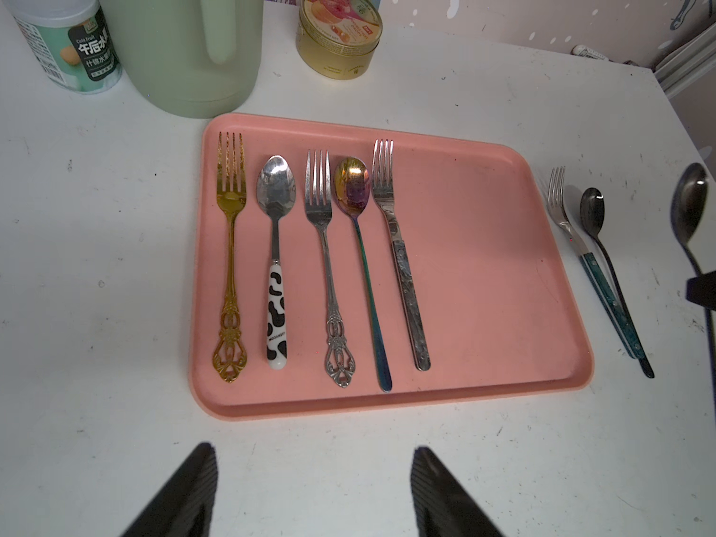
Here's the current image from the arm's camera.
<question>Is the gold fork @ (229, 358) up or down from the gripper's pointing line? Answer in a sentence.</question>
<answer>In the end effector's frame, the vertical direction toward the gold fork @ (229, 358) is down.</answer>
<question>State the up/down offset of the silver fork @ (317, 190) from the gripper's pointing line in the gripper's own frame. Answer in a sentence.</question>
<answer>For the arm to point straight at the silver fork @ (317, 190), its up/down shift in the gripper's own frame is 1.6 centimetres up.</answer>
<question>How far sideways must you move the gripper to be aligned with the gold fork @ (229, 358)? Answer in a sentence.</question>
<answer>The left/right displacement of the gold fork @ (229, 358) relative to the tool tip is 6.9 centimetres left.</answer>
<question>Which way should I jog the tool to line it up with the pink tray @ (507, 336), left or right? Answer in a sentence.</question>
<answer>Aligning the TCP with the pink tray requires a shift to the right.</answer>
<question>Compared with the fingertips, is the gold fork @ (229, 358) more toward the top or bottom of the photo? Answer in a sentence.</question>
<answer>The gold fork @ (229, 358) is nearer the top of the photo than the fingertips.</answer>
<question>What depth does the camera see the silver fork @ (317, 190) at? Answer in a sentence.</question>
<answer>Relative to the camera, the silver fork @ (317, 190) sits at a depth of 32.3 centimetres.</answer>
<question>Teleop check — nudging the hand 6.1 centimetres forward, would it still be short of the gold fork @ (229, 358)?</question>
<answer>yep</answer>
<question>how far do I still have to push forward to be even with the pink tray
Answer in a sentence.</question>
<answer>The gripper's remaining advance to be level with the pink tray is 19.5 centimetres.</answer>
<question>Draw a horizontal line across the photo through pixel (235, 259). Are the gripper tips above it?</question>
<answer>Nope.</answer>
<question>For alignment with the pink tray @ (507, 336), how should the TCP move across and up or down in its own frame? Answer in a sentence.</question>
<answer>Aligning the claw with the pink tray @ (507, 336) in the gripper's frame takes 18.9 centimetres right and 10.3 centimetres down.</answer>
